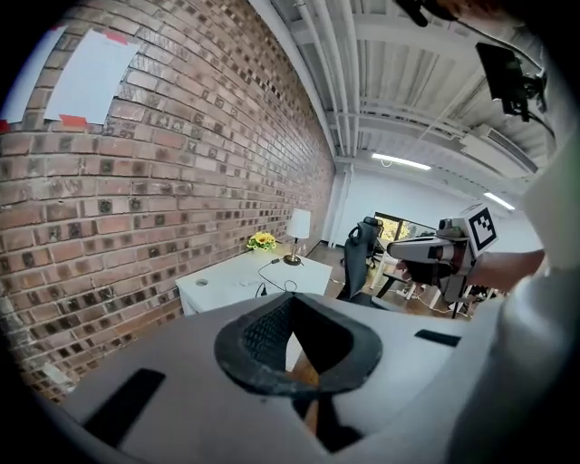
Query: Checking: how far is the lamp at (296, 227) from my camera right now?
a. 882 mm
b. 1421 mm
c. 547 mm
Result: a
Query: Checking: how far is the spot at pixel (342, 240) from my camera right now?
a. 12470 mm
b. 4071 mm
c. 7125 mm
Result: b
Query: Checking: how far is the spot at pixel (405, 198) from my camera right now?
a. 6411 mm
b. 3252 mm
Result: b
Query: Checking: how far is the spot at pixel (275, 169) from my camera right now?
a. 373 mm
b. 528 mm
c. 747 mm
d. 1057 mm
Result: d
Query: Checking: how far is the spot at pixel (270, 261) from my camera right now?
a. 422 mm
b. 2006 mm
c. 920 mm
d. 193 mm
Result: c
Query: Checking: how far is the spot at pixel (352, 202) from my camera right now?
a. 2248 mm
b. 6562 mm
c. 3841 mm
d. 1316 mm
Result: c
